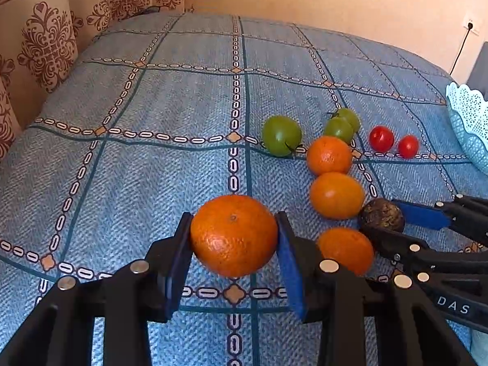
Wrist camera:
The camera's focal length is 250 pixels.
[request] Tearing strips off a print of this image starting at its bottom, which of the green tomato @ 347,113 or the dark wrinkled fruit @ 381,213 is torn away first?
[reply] The dark wrinkled fruit.
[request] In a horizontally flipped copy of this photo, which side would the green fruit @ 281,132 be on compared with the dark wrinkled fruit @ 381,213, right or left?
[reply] Right.
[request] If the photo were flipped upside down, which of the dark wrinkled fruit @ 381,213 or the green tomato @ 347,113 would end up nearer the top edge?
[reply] The dark wrinkled fruit.
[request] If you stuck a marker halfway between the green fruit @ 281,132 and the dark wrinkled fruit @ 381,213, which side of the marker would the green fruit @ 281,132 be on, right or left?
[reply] Left.
